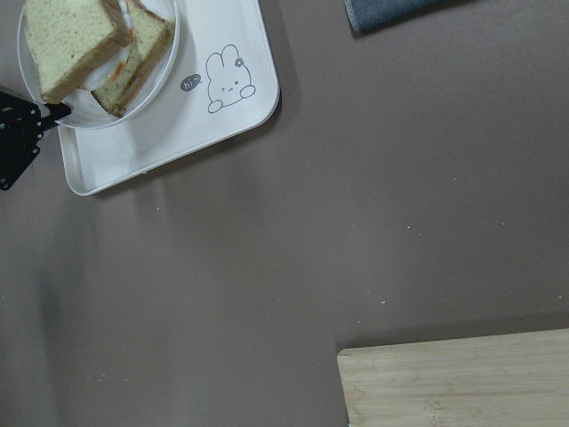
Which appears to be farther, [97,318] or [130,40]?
[97,318]

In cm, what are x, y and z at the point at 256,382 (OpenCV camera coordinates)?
(-2.9, 17.0, 40.9)

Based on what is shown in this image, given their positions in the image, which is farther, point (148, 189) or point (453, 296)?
point (148, 189)

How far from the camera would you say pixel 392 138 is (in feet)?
1.176

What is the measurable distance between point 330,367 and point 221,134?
0.834ft

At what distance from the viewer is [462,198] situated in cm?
33.3

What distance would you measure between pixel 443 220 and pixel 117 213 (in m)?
0.368

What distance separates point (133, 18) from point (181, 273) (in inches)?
10.94

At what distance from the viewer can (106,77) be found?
44.4cm

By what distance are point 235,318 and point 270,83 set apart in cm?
24.0

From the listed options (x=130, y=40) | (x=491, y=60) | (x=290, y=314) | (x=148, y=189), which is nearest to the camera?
(x=491, y=60)

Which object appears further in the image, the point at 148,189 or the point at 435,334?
the point at 148,189

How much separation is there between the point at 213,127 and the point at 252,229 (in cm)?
11.8

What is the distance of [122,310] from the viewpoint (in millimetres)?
489

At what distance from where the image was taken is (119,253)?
0.494 metres

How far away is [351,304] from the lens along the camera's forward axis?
37.1cm

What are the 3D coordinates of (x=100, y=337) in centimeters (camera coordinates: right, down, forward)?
(-22.7, 15.4, 50.3)

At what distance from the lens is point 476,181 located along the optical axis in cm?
32.9

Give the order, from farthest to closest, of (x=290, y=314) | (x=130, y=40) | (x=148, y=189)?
1. (x=148, y=189)
2. (x=130, y=40)
3. (x=290, y=314)

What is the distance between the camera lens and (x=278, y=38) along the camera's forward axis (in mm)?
408

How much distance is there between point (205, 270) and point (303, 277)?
0.372ft

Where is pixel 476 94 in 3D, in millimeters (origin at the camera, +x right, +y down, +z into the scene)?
(153, -95, 331)

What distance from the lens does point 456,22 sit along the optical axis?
0.338m
